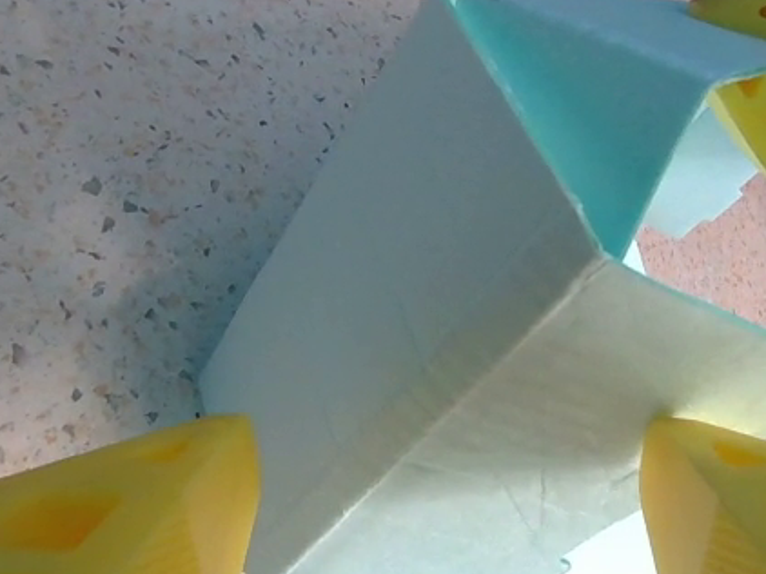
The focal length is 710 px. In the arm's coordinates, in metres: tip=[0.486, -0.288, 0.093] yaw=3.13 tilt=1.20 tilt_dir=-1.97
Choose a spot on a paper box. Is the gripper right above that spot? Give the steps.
Paper box: at (458, 304)
Going straight down, the gripper lands at: (448, 453)
Error right in the image ~ -0.012 m
Error up in the image ~ 0.013 m
Image right, in the arm's axes = (cos(yaw), sin(yaw)) = (cos(3.13), sin(3.13)) = (-1.000, 0.012)
Image up, in the arm's axes = (-sin(yaw), cos(yaw)) = (-0.012, -1.000)
Move = error right * image right + error up * image up = -0.012 * (-1.000, 0.012) + 0.013 * (-0.012, -1.000) = (0.012, -0.013) m
New position = tip + move = (0.486, -0.288) + (0.012, -0.013) = (0.498, -0.301) m
Length of the move = sqrt(0.012**2 + (-0.013)**2) = 0.018 m
Lined up (within 0.02 m)? 0.018 < 0.02, so yes
